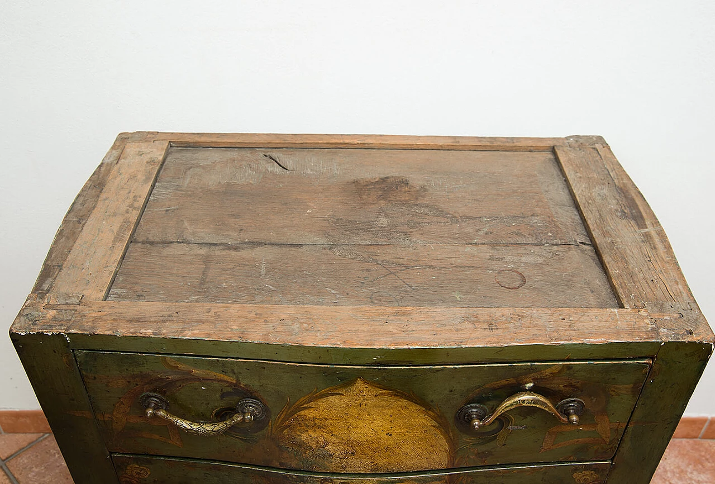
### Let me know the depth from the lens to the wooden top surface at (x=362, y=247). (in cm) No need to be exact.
The wooden top surface at (x=362, y=247) sits about 122 centimetres away.

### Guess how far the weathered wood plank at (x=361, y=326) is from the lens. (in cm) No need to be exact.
It's roughly 109 centimetres from the lens.

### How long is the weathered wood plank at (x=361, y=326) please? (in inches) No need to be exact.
About 30 inches.

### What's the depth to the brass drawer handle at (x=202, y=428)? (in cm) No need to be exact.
It's 111 centimetres away.

